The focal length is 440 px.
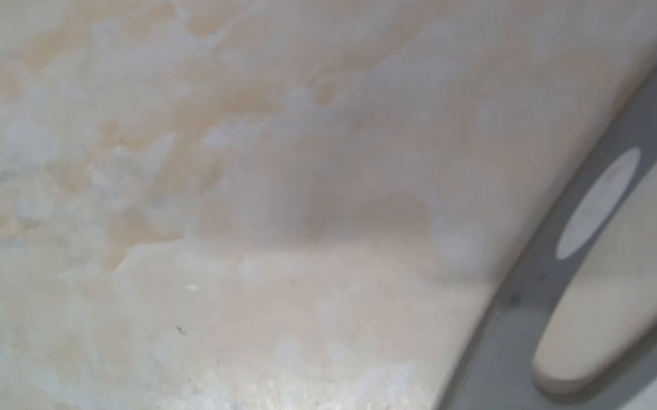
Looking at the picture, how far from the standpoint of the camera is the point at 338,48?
0.354ft

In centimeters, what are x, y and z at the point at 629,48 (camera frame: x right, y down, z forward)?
(6.9, -3.4, 10.2)

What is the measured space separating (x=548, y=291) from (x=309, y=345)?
0.07 metres

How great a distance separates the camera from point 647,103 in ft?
0.34

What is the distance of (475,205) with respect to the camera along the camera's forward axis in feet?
0.38

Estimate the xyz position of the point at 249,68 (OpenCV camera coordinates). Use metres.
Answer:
(-0.021, -0.033, 0.111)

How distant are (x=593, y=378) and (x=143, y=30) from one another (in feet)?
0.48

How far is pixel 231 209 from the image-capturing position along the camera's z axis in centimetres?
12.2

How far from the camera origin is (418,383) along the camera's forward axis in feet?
0.43

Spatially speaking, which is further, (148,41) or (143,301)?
(143,301)

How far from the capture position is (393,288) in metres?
0.12

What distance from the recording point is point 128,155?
0.398 feet

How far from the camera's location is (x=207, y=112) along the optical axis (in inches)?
4.55

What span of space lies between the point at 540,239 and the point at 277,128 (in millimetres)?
72

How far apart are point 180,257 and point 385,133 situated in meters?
0.07

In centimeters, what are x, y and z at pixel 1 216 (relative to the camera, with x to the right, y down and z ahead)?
(-9.8, 0.3, 13.1)

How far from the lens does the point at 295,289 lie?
12.7cm

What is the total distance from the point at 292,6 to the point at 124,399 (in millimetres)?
122

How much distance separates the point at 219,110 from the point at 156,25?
2.6 centimetres

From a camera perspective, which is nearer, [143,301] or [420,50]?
[420,50]

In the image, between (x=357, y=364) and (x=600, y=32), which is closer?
(x=600, y=32)
